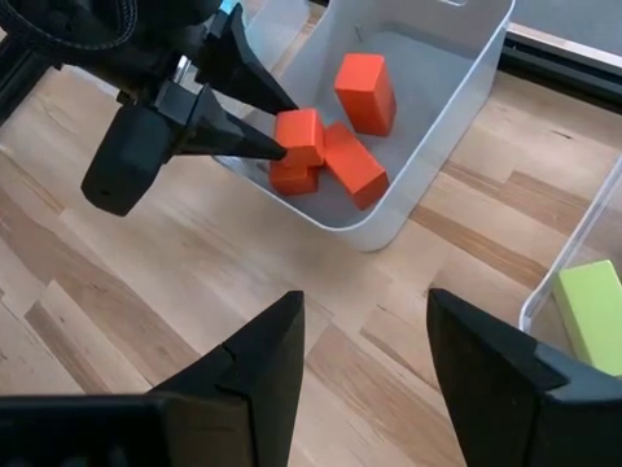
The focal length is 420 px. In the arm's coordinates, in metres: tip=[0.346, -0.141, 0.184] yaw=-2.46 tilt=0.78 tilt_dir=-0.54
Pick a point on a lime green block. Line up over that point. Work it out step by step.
Lime green block: pixel (607, 337)
Going straight down, the gripper lands at: (440, 360)
Error right in the picture ≈ 0.092 m
Error up in the picture ≈ 0.007 m
Picture right, in the arm's axes = (cos(yaw), sin(yaw)) = (cos(-2.46), sin(-2.46)) = (-0.777, -0.630)
Picture up, in the arm's axes = (-sin(yaw), cos(yaw)) = (0.630, -0.777)
Move = error right × picture right + error up × picture up = 0.092 × (-0.777, -0.630) + 0.007 × (0.630, -0.777) = (-0.067, -0.063) m
Goal = tip + move = (0.346, -0.141) + (-0.067, -0.063) = (0.279, -0.204) m
Distance to move = √((-0.067)² + (-0.063)²) = 0.092 m
Lined up already (within 0.02 m)? 0.092 ≥ 0.02, so no
